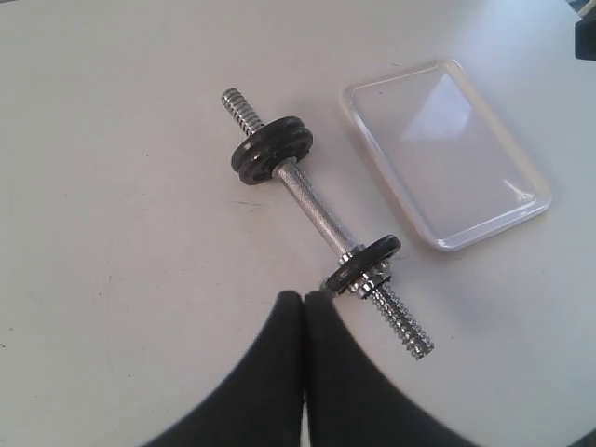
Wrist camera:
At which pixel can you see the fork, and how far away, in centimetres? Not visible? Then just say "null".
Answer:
null
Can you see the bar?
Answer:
yes
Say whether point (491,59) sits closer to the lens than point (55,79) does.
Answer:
no
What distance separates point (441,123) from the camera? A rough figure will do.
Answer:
63 cm or so.
